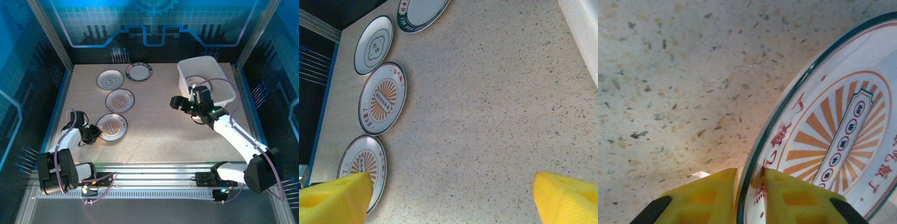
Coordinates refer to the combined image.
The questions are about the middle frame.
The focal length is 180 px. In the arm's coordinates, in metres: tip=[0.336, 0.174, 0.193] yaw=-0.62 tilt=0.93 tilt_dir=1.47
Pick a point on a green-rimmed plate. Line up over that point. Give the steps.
Green-rimmed plate: pixel (422, 10)
Where the gripper would land: (529, 174)
Gap right in the image: about -0.186 m
Gap up in the image: about 0.372 m
Image right, in the arm's axes = (cos(yaw), sin(yaw)) = (cos(-0.62), sin(-0.62)) = (0.814, -0.581)
Image up, in the arm's axes = (-sin(yaw), cos(yaw)) = (0.581, 0.814)
Move = gap right * image right + gap up * image up = -0.186 * (0.814, -0.581) + 0.372 * (0.581, 0.814) = (0.065, 0.411) m
Target = tip + move = (0.336, 0.174) + (0.065, 0.411) = (0.401, 0.585) m
Length of the move = sqrt(0.065^2 + 0.411^2) = 0.416 m
Lined up before moving (within 0.02 m)? 0.416 >= 0.02, so no
